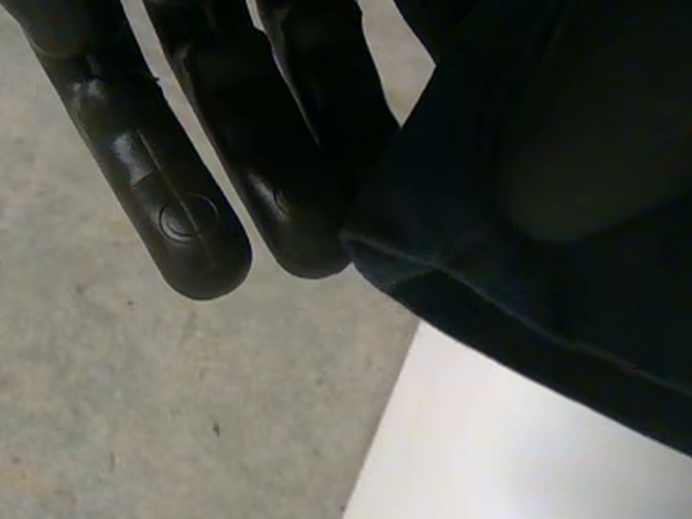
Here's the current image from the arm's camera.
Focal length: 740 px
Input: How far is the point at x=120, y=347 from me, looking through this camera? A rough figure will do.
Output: approx. 18in
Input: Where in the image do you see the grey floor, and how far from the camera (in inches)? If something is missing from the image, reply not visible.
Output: x=21, y=484, 17in
